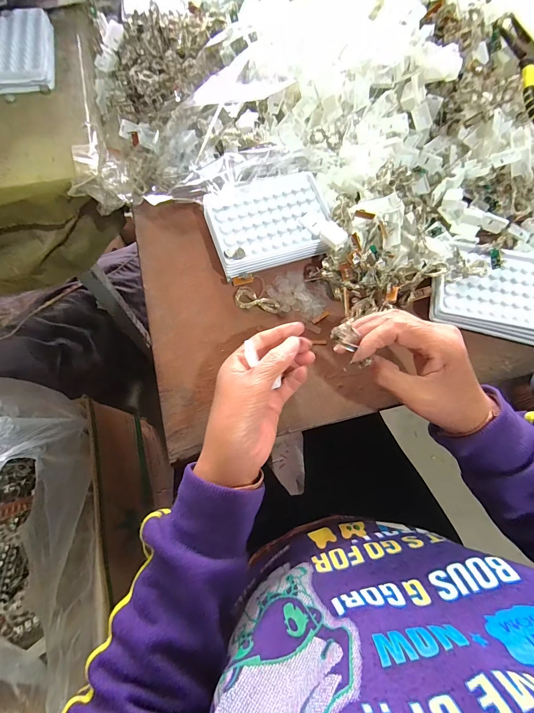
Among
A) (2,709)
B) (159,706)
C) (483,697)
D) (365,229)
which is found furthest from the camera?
(2,709)

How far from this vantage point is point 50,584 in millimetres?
387

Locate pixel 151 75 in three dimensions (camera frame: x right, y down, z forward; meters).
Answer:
(-0.139, -0.339, 0.396)

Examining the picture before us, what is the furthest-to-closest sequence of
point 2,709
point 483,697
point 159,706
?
point 2,709
point 159,706
point 483,697

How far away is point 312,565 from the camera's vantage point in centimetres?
26.4

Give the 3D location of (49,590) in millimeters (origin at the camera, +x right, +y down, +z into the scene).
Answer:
(-255, 275, 386)

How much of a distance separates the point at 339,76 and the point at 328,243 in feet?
0.693

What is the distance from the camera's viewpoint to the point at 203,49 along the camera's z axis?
40.7cm

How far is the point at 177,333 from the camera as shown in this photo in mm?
344

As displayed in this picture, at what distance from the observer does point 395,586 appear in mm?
240

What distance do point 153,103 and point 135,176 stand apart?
9.9cm

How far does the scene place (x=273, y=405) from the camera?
0.996ft

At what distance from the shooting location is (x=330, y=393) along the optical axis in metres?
0.330

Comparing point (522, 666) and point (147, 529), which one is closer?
point (522, 666)

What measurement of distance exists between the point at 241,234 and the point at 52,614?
494 millimetres

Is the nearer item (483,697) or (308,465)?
(483,697)

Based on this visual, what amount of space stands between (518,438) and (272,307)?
0.243 metres

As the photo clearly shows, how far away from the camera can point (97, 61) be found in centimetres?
42.5

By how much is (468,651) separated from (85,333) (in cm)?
78.9

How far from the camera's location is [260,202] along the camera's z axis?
37.2 centimetres

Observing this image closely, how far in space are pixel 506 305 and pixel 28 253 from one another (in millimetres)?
579

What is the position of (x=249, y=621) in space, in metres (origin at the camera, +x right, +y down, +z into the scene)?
(-0.013, 0.198, 0.246)

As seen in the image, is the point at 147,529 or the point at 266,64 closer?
the point at 147,529
